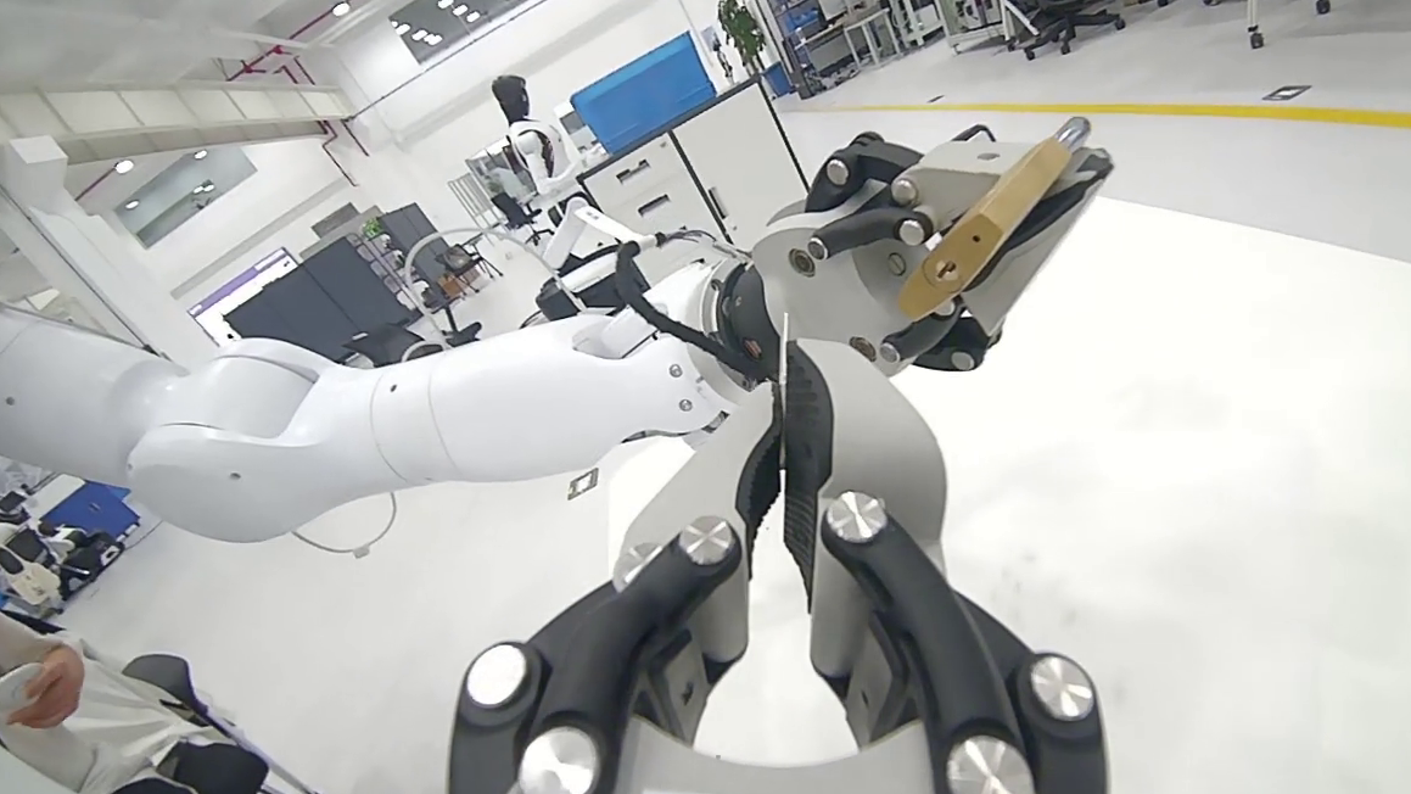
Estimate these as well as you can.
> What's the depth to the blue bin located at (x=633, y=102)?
Approximately 221.5cm.
